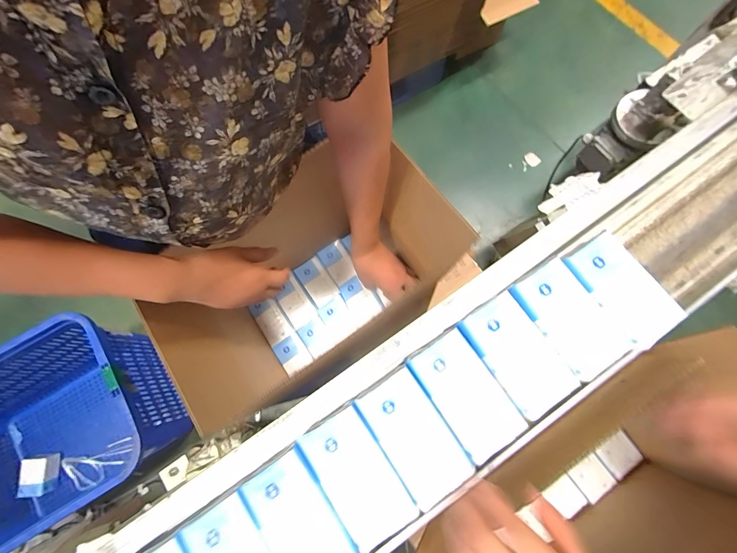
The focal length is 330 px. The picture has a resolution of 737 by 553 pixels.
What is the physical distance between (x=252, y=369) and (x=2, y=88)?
45.3 cm

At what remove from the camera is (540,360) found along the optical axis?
1.151 feet

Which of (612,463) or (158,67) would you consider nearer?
(158,67)

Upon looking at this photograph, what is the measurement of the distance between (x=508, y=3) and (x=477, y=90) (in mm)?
333

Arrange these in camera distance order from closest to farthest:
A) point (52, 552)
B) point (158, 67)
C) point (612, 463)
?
point (158, 67)
point (612, 463)
point (52, 552)

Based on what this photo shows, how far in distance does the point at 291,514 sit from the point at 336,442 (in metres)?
0.077

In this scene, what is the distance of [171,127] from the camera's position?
0.226 metres

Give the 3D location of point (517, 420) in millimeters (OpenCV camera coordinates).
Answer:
(151, 145, 338)

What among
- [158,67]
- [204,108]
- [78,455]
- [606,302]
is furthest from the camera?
[78,455]

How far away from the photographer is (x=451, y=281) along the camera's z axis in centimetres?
84.1

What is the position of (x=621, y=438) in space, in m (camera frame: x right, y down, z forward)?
(0.469, 0.301, 0.619)

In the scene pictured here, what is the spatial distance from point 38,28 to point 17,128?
51 millimetres

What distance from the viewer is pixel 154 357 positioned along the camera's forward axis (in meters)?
1.213

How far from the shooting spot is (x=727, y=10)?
3.374 ft

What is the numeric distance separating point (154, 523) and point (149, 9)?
502mm

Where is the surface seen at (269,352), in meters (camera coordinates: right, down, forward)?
(-0.205, 0.158, 0.693)

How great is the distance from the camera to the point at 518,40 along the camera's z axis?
153.0cm

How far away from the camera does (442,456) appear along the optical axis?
1.090ft

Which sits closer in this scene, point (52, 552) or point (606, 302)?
point (606, 302)

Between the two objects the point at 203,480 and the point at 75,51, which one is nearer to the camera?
the point at 75,51

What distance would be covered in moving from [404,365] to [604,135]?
0.810 m

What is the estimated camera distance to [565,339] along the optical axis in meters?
0.353

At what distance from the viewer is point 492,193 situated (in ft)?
4.821
